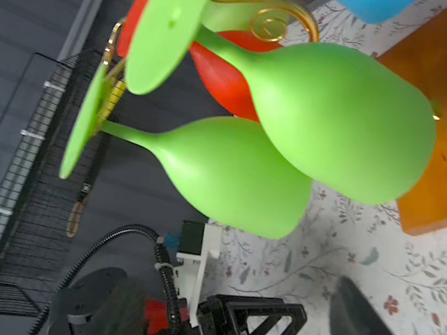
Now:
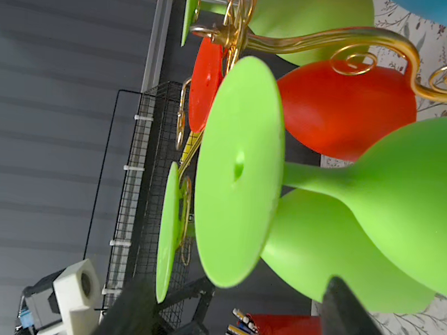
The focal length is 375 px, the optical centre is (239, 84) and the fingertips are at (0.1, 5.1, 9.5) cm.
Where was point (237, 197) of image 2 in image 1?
[170, 35]
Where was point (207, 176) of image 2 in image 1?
[146, 30]
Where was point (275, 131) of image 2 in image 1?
out of view
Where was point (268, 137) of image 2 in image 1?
out of view
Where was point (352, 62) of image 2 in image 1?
[268, 27]
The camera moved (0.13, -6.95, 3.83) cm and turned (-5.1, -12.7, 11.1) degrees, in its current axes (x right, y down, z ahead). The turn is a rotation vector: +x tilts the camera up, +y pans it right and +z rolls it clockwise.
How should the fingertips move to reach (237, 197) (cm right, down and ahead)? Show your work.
In image 1: (170, 35)
Lens distortion: small
Without the rotation = (170, 35) rotated by (5.1, 12.7, -11.1) degrees = (242, 8)
Shift in y = 8 − 197 = -189 px
Pixels from centre = 8 − 84 = -76 px
Depth = (focal length × move down − pixels from centre × move ahead) ÷ shift = (375 × (-6.95) − (-76) × 3.83) ÷ (-189) = (-2606.25 − (-291.08)) ÷ (-189) = -2315.17 ÷ (-189) = 12.2 cm
Right of the camera ≈ -0.1 cm
Down from the camera ≈ 3.5 cm
From the fingertips = (right, down, depth) − fingertips = (-0.1, 3.5, 12.2) − (0.1, 5.1, 9.5) = (-0.2, -1.6, 2.7) cm
If I closed now, would that point be between the fingertips? no
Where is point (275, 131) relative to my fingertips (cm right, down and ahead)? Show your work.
In image 1: out of view, so can't triangulate
Estimated depth ≈ 11.6 cm
Right of the camera ≈ 1.1 cm
Down from the camera ≈ 1.3 cm
From the fingertips = (right, down, depth) − fingertips = (1.1, 1.3, 11.6) − (0.1, 5.1, 9.5) = (1.0, -3.8, 2.1) cm
If I closed now, would that point be between the fingertips? no
